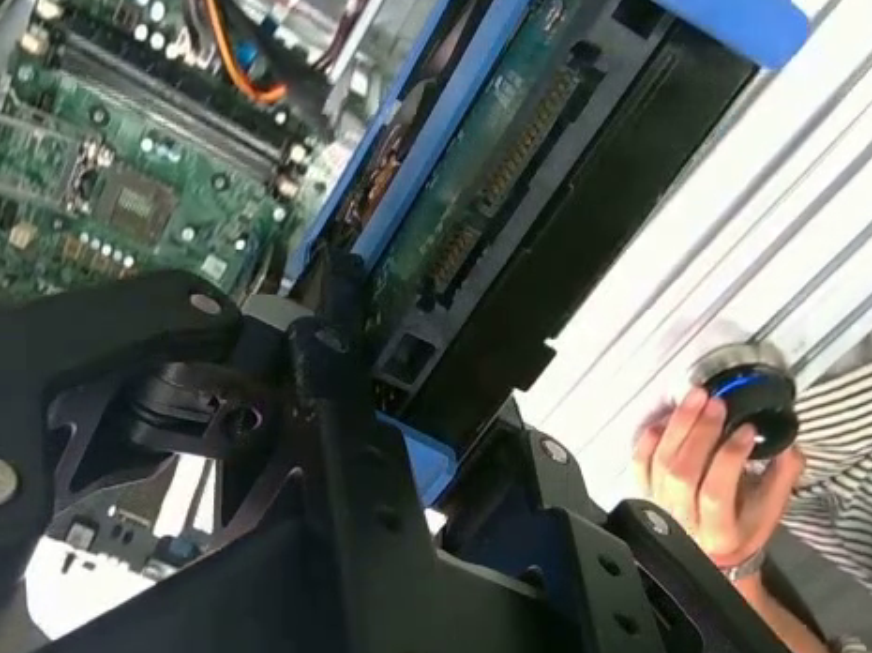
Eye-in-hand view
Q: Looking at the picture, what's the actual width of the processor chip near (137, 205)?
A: about 4.3 cm
